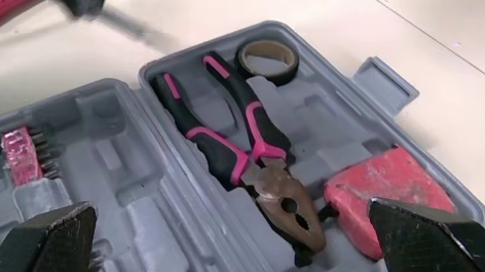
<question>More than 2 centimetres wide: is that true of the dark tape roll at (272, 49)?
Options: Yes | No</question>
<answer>Yes</answer>
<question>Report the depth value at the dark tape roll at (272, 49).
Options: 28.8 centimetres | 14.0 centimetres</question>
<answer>28.8 centimetres</answer>
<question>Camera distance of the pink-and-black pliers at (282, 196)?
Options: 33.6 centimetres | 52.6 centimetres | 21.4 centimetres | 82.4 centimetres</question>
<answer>21.4 centimetres</answer>
